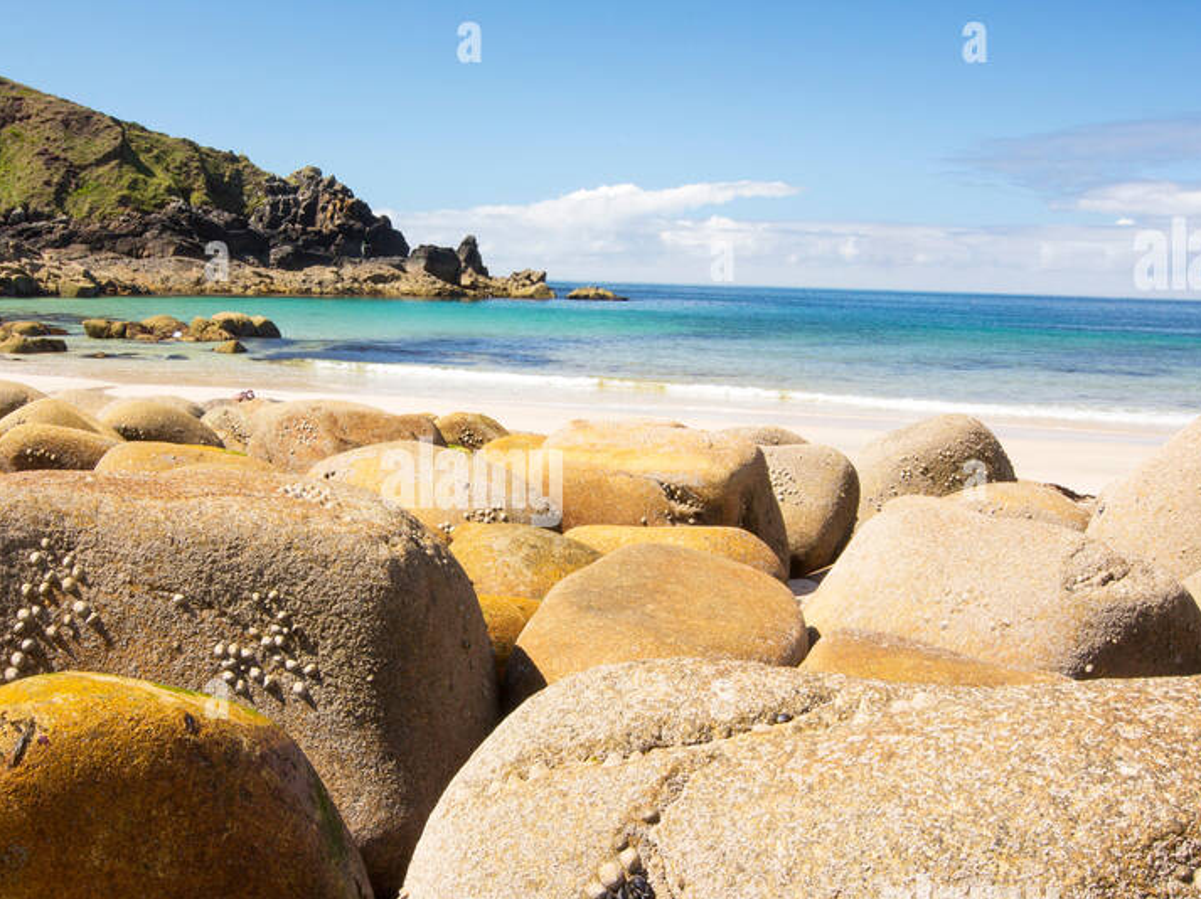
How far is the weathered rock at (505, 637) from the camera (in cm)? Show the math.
Edge pixels: (480, 593), (502, 683)
True span ~ 36.3 cm
Apparent span = sqrt((502 - 480)**2 + (683 - 593)**2) = 93 px
Focal length ~ 1190 px
Distance = focal length * true span / apparent span = 1190 * 36.3 / 93 = 464.5 cm
